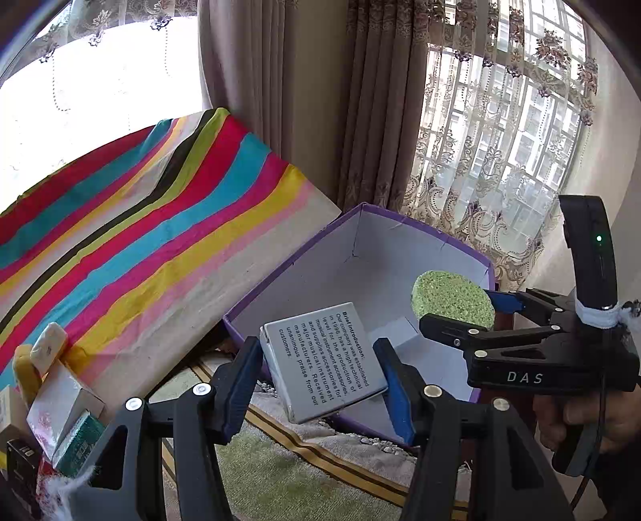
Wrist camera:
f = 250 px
[request] Between the spot at pixel (513, 162) and the spot at pixel (263, 189), what's closest to the camera?
[reply] spot at pixel (263, 189)
[request] Quick one: how much further out is the spot at pixel (338, 160) than the grey case at (325, 361) in centimetres? Digits only.
[reply] 95.2
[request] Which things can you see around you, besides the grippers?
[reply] Striped cloth, small boxes, an open purple-edged bin, a green sponge-like item, curtains and windows.
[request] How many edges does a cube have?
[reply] A cube has twelve edges.
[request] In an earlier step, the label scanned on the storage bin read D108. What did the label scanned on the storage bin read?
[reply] The label on the storage bin read D108.
[request] Under 5 centimeters from the camera, the spot at pixel (357, 463)? True or false?
[reply] False
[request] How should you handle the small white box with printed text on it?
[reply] Grip it gently by its opposite sides so the box doesn't get crushed.
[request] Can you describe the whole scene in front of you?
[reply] A white box covered in printed text is in front of an open bin with purple edges, with black gripper arms around it. A colourful striped cloth is on the left, with several small items piled below it. Windows with patterned sheer curtains and heavier drapes are in the background.
